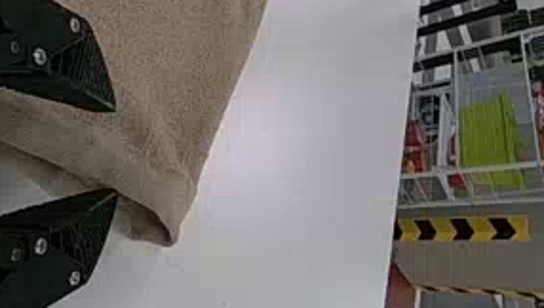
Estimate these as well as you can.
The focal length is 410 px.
> Please estimate how far the spot at pixel (x=537, y=96) lies from the spot at pixel (x=461, y=265).
[A] 0.65 m [B] 1.14 m
B
> Would you say the spot at pixel (x=466, y=307) is behind the spot at pixel (x=537, y=96), depth-wise, from the camera's view?
[A] No [B] Yes
B
> Could you estimate how far the spot at pixel (x=172, y=206) is from the camera?
[A] 0.23 m [B] 0.11 m
A
